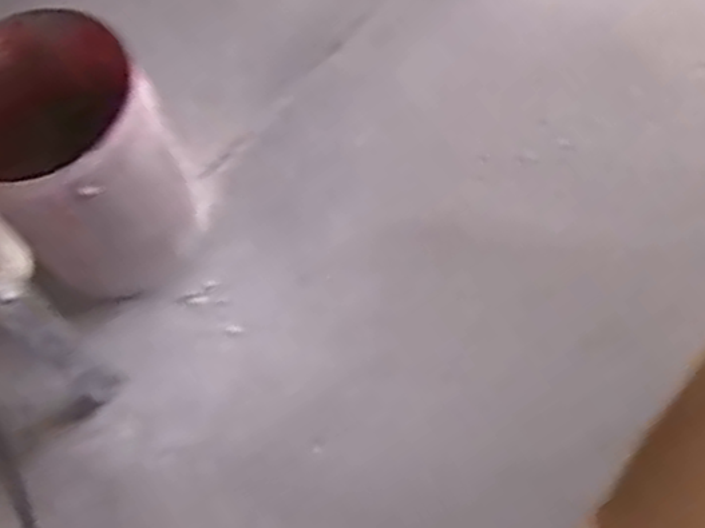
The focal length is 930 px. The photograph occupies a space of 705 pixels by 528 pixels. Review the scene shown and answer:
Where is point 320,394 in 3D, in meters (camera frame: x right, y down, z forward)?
(-0.047, 0.197, 1.402)

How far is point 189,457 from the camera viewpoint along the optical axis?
53.35 inches

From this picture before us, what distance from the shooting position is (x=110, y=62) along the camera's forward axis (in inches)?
57.36

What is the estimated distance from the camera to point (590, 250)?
60.90 inches

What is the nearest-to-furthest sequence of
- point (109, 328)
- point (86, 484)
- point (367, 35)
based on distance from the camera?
point (86, 484)
point (109, 328)
point (367, 35)

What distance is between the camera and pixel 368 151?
1.66m

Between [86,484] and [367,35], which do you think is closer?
[86,484]

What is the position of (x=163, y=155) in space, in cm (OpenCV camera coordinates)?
(-26.6, -15.4, 135.6)

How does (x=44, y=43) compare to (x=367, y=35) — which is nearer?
(x=44, y=43)

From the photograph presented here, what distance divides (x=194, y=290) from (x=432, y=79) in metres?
0.58

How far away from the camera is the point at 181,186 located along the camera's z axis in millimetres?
1397

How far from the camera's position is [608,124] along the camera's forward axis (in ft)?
5.25

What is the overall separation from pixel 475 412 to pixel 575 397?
0.532 ft

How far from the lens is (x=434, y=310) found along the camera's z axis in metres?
1.55

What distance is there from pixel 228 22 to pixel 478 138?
485 mm

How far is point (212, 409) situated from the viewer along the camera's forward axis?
4.518ft

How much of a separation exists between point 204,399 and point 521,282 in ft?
1.82

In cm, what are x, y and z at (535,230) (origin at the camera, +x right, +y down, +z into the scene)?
(31.6, -5.8, 158.3)

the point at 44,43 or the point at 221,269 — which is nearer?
the point at 44,43

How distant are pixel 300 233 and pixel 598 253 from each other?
1.668ft

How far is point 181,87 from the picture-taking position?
1623mm

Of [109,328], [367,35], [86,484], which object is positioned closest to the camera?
[86,484]

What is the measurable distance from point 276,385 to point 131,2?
2.339ft
